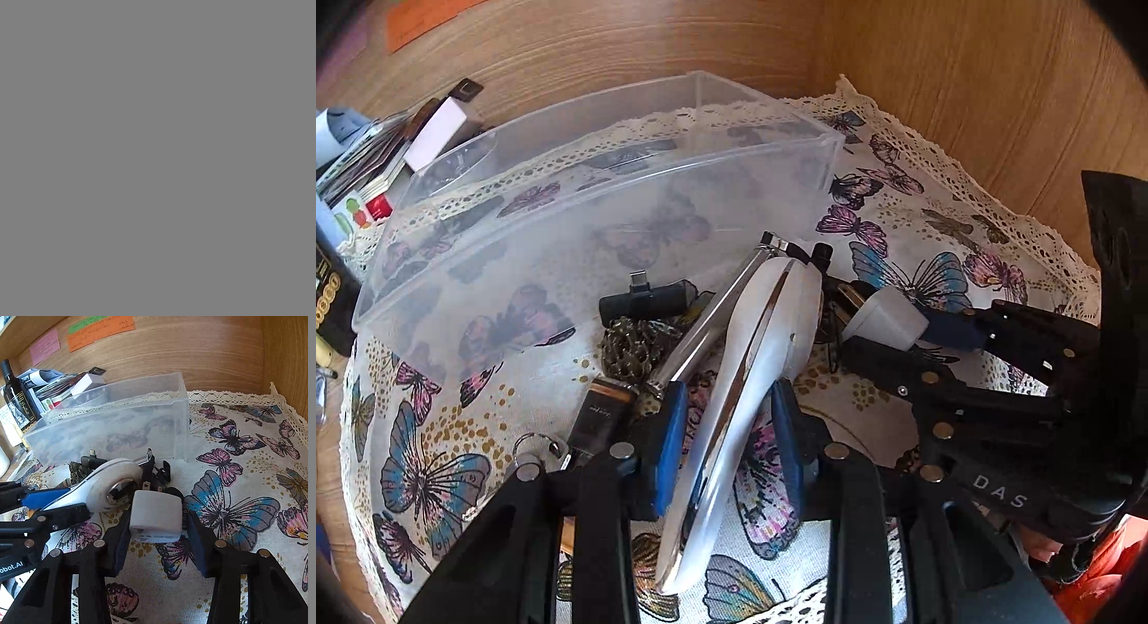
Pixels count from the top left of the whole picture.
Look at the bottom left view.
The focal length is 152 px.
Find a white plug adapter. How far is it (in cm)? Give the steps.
Location: (156, 516)
Opposite edges: (131, 514), (182, 521)
Size in pixels = sqrt((182 - 131)^2 + (521 - 514)^2) = 51 px
Real size ≈ 3.4 cm
Depth = focal length * real size / size in pixels = 152 * 3.4 / 51 = 10.1 cm
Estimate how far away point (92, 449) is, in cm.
17.8
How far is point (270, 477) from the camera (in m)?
0.125
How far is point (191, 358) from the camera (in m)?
0.274
